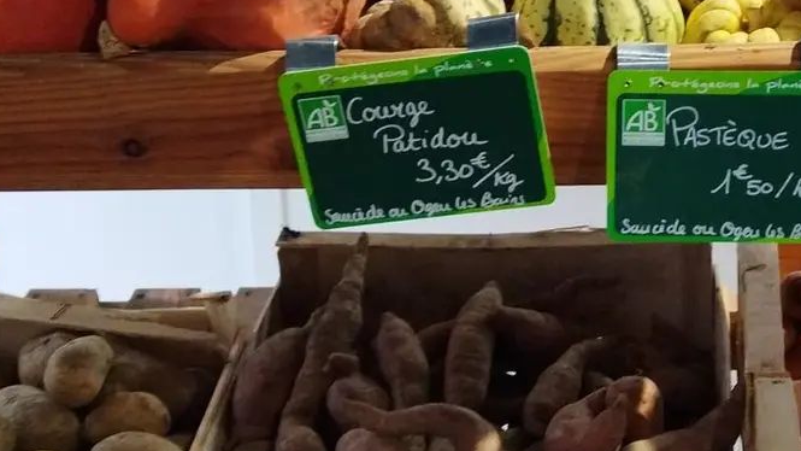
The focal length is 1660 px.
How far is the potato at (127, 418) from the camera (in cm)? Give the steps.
Edge pixels: (82, 423), (170, 413)
Real size ≈ 7.7 cm
Apparent size = sqrt((170 - 82)^2 + (423 - 413)^2) = 89 px
Distance = focal length * real size / apparent size = 1660 * 7.7 / 89 = 143.6 cm
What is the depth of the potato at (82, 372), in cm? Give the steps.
Edge pixels: (77, 337), (77, 409)
Real size ≈ 6.3 cm
Apparent size = 409 - 337 = 72 px
Distance = focal length * real size / apparent size = 1660 * 6.3 / 72 = 145.2 cm
